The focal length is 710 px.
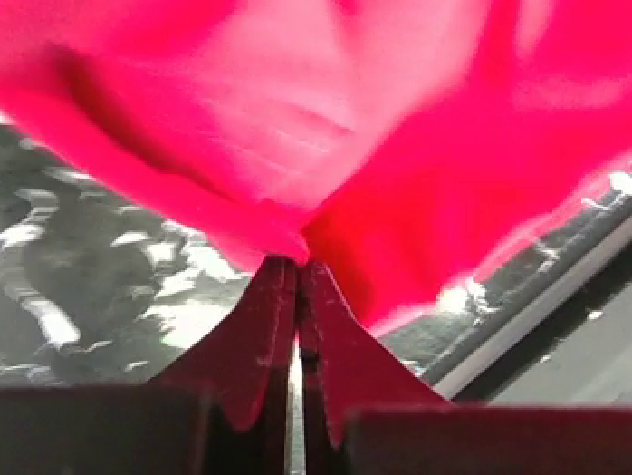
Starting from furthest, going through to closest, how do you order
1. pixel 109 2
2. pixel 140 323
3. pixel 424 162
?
pixel 140 323 > pixel 424 162 > pixel 109 2

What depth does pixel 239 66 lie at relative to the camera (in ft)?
0.431

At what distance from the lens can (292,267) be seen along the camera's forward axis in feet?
0.444

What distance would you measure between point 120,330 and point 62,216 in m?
0.042

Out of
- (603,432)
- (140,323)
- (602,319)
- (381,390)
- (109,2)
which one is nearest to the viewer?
(603,432)

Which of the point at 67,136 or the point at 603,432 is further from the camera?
the point at 67,136

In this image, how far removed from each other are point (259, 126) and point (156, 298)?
7.0cm

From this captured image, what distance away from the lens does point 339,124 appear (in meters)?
0.140

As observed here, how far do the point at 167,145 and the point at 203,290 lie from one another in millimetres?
62

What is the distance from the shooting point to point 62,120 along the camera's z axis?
0.137 m

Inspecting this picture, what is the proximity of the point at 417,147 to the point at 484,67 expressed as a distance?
0.070 feet

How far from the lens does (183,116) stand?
13.7cm

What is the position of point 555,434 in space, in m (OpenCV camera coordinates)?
(0.011, 0.009, 0.033)

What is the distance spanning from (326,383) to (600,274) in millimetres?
205

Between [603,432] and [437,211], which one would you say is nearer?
[603,432]

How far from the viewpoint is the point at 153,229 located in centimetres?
17.4

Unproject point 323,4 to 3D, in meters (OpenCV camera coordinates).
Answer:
(0.001, -0.043, 0.127)

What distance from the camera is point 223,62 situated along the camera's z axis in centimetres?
13.1

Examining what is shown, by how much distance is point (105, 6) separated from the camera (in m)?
0.122

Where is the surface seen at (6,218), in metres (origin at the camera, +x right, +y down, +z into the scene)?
(-0.070, -0.004, 0.158)

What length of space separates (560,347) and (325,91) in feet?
0.594

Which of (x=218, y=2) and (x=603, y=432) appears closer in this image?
(x=603, y=432)

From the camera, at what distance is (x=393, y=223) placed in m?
0.152
